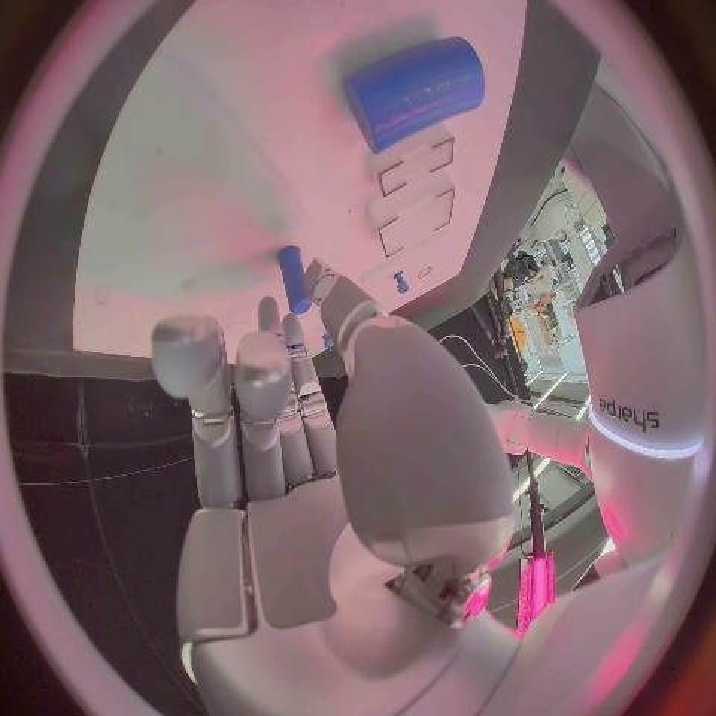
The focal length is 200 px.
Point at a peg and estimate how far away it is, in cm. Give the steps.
Pixel: (294, 278)
Edges: (287, 246), (302, 313)
Apparent size = √((302 − 287)² + (313 − 246)²) = 69 px
Actual size ≈ 4.6 cm
Depth = focal length × actual size / apparent size = 200 × 4.6 / 69 = 13.3 cm
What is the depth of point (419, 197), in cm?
12.7
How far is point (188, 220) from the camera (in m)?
0.09
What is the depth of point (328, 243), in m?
0.16
